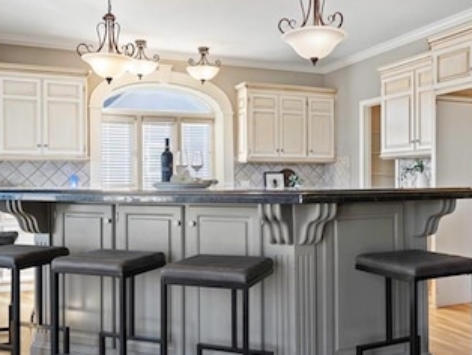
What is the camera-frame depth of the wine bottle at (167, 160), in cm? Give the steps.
Edge pixels: (167, 137), (167, 182)
Physical size parallel to the image plane ≈ 28.5 cm
Apparent size = 182 − 137 = 45 px
Focal length ≈ 520 px
Depth = focal length × physical size ÷ apparent size = 520 × 28.5 ÷ 45 = 329.3 cm
